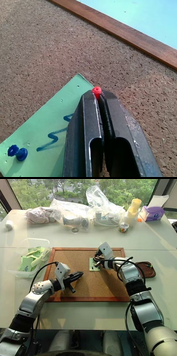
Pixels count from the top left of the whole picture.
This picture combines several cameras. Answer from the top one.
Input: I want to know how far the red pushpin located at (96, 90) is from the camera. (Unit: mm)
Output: Seen from the camera, the red pushpin located at (96, 90) lies at a depth of 96mm.
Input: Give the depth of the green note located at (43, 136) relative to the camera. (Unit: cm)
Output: The green note located at (43, 136) lies at roughly 9.4cm from the camera.
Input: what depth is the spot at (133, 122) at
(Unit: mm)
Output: The spot at (133, 122) lies at roughly 67mm from the camera.
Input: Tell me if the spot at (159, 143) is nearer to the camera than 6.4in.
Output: Yes.
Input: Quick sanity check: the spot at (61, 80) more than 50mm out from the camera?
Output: Yes.
